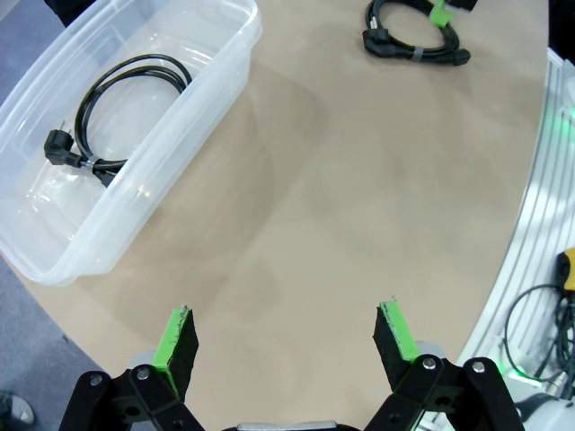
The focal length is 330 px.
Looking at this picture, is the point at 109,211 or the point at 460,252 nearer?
the point at 109,211

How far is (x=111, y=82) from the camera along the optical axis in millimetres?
341

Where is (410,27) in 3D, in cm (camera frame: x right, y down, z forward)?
(18.8, -29.6, 41.1)

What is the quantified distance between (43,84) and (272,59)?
0.29 metres

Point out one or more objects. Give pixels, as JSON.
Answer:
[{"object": "bin", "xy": [181, 153]}]

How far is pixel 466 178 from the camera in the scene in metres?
0.36

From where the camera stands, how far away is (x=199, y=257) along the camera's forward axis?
328mm

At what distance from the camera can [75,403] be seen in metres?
0.07

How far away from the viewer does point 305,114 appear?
36.8cm

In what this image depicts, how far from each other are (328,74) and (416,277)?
0.27 m

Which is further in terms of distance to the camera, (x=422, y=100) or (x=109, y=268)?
(x=422, y=100)

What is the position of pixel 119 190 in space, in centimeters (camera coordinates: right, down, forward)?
(-13.0, -2.3, 22.7)

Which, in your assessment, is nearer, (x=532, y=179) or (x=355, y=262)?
(x=355, y=262)

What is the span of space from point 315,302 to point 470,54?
1.436ft

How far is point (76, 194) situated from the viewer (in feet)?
1.07

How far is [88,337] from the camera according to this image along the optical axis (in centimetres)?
30.4

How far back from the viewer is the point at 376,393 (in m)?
0.30

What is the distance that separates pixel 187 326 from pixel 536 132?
52.4 centimetres
